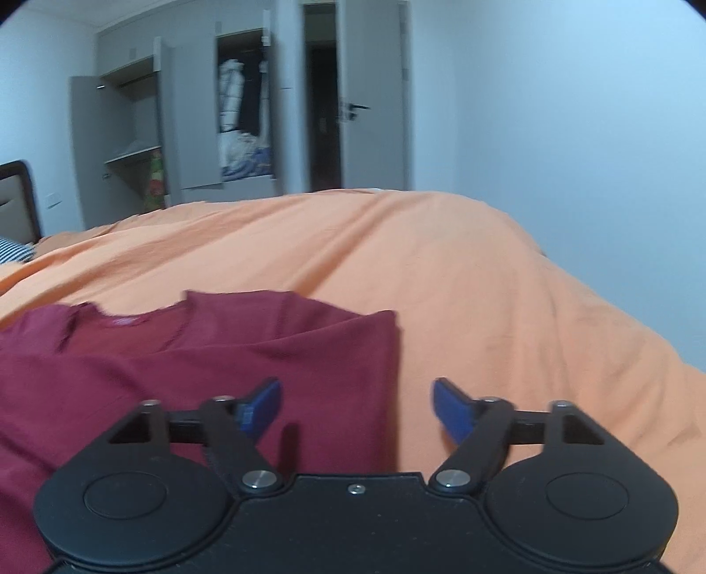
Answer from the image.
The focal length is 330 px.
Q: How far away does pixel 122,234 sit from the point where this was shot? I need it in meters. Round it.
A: 0.5
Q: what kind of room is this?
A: a bedroom
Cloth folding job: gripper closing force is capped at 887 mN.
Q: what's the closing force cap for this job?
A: 887 mN
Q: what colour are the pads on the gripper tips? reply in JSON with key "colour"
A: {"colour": "blue"}
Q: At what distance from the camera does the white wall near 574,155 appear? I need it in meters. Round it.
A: 1.1
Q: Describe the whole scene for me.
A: A garment is spread out on a bed, with the two black gripper fingers in front of it at the bottom of the view. Behind the bed are built-in cupboards with some doors open and clothes or bedding inside, next to an open door. A plain pale wall fills the right side.
